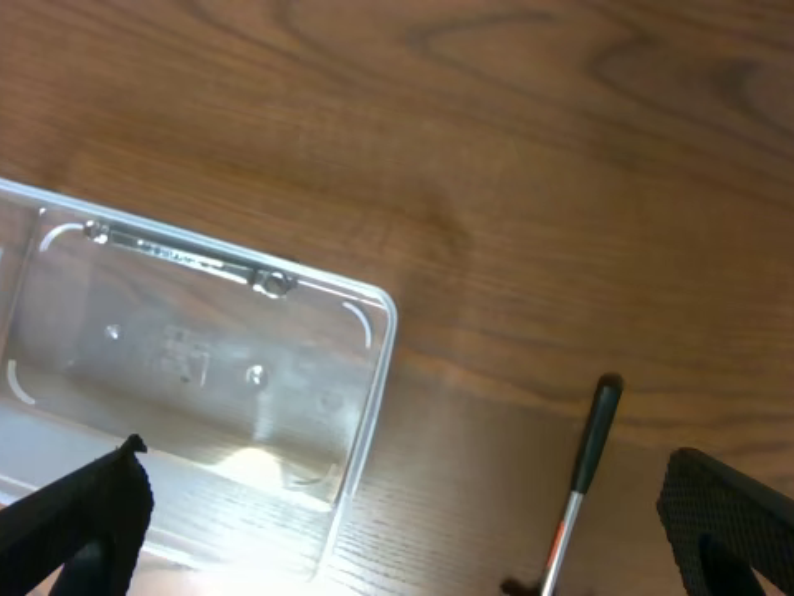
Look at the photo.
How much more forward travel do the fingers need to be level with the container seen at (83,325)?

Roughly 300 millimetres

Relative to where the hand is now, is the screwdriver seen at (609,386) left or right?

Right

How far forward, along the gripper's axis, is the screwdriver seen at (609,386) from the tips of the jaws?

Roughly 252 millimetres

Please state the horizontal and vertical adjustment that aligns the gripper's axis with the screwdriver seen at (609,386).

148 millimetres to the right, 147 millimetres down

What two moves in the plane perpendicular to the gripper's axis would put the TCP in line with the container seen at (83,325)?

253 millimetres to the left, 125 millimetres down

